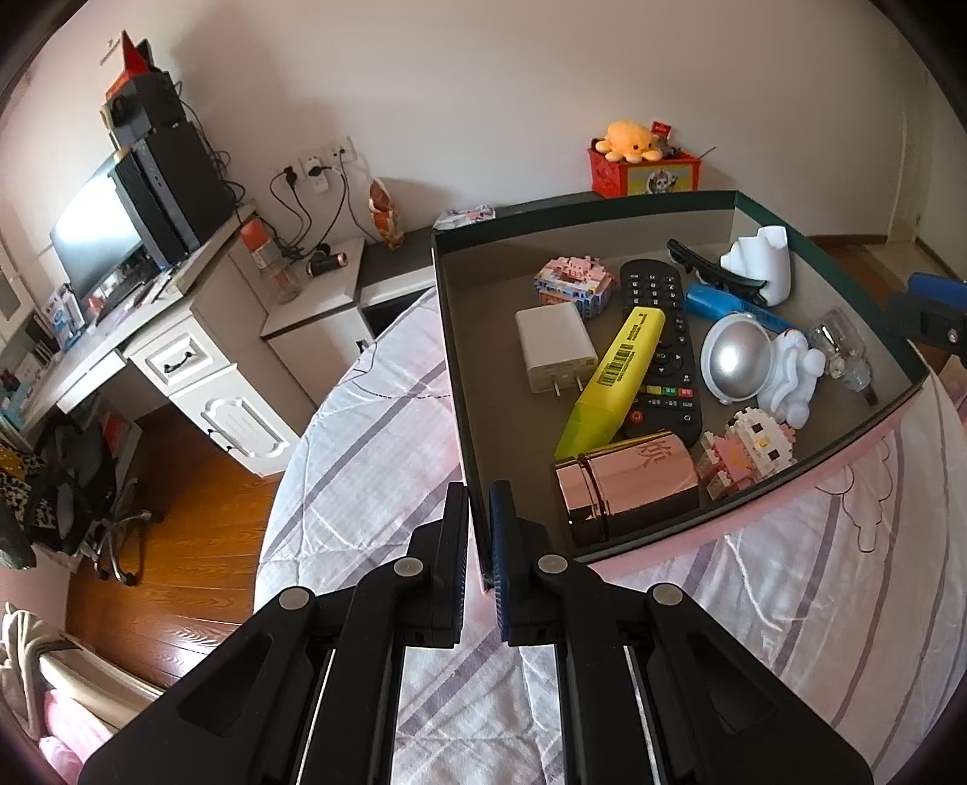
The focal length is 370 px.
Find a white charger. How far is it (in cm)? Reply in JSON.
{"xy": [550, 347], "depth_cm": 19.8}
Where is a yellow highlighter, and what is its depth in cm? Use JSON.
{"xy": [611, 386], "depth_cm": 17.1}
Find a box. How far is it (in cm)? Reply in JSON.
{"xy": [460, 392], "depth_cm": 15.2}
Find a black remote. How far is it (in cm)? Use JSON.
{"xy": [662, 344], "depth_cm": 19.1}
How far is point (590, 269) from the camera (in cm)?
23.4
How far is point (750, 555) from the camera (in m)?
0.125
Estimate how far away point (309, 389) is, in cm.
107.6
